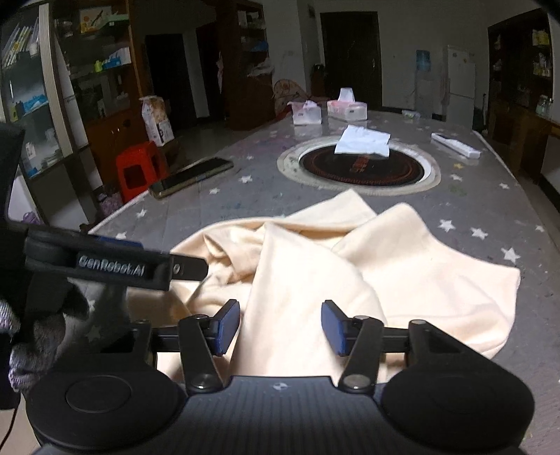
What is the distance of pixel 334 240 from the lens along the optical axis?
0.251m

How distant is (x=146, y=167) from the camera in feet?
5.573

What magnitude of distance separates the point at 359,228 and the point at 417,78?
4738 mm

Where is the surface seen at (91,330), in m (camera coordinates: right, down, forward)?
(-0.184, 0.086, 0.194)

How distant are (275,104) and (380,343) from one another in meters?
4.450

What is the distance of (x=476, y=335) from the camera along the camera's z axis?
0.143 meters

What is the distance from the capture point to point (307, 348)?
152 mm

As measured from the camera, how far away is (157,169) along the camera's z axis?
188.5 centimetres

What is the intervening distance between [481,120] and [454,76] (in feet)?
2.849

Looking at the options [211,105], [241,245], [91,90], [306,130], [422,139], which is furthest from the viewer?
[211,105]

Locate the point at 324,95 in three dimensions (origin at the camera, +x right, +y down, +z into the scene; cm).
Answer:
(76.5, -251.1, 388.7)

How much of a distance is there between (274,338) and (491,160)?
0.648 m

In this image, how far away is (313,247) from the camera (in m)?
0.203

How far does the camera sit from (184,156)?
7.638 feet

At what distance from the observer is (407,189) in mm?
352

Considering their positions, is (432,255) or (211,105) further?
(211,105)

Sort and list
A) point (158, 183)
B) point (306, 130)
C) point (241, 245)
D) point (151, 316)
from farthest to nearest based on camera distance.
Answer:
point (306, 130) > point (158, 183) > point (241, 245) > point (151, 316)

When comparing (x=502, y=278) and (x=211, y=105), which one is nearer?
(x=502, y=278)

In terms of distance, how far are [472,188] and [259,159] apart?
408 millimetres

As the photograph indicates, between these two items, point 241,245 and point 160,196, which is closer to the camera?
point 241,245

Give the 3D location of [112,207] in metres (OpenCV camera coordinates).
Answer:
(-1.200, -0.252, 1.577)

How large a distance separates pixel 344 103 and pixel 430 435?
2.823 ft

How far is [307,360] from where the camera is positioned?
0.146m
